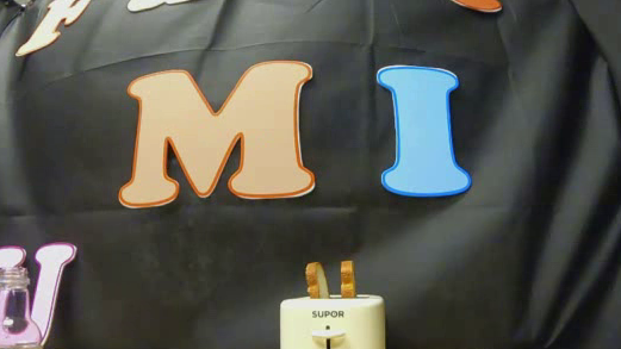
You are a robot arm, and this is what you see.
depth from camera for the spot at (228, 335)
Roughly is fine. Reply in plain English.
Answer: The camera is separated from the spot at (228, 335) by 657mm.
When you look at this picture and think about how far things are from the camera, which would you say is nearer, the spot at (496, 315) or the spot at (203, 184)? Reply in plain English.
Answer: Looking at the spot at (496, 315) and the spot at (203, 184), what sits nearer the lens is the spot at (496, 315).
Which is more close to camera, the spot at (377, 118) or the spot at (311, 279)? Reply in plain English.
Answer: In the depth comparison of the spot at (377, 118) and the spot at (311, 279), the closer one is the spot at (311, 279).
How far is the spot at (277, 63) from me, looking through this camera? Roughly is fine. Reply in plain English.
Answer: The estimated depth of the spot at (277, 63) from the camera is 787mm.
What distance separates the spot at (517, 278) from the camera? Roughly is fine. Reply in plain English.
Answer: The spot at (517, 278) appears at a camera distance of 588mm.
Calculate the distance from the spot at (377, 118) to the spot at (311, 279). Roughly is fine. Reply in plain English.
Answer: In the real scene, the spot at (377, 118) and the spot at (311, 279) are separated by 389mm, point to point.
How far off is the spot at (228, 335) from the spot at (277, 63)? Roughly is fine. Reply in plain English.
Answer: The vector from the spot at (277, 63) to the spot at (228, 335) has a length of 629mm.
